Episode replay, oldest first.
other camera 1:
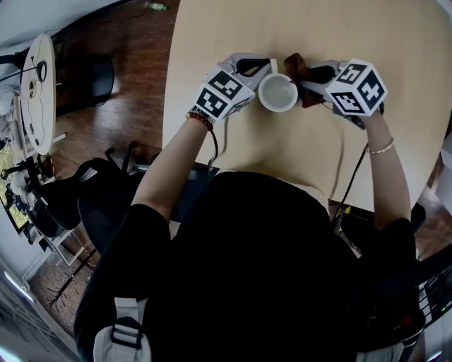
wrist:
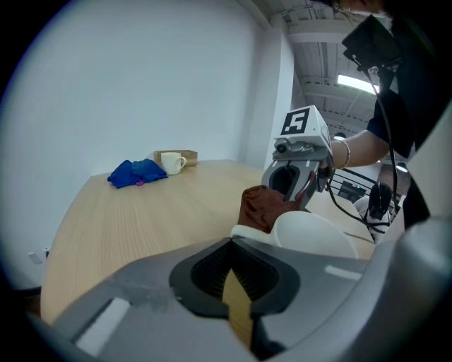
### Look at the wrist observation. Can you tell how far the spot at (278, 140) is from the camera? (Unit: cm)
The camera is 17.4cm from the spot at (278, 140).

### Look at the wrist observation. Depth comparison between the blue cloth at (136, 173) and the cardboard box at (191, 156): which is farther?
The cardboard box is the more distant one.

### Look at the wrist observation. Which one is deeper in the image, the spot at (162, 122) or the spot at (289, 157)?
Farther: the spot at (162, 122)

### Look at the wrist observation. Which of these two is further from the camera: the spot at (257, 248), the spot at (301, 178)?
The spot at (301, 178) is farther.

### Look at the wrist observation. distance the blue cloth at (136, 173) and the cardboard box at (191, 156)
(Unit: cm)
Best guess: 28.8cm.

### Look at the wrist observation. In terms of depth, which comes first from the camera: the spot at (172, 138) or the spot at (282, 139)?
That would be the spot at (282, 139).

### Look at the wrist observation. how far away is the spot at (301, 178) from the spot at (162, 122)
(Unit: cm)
They're about 64.4cm apart.

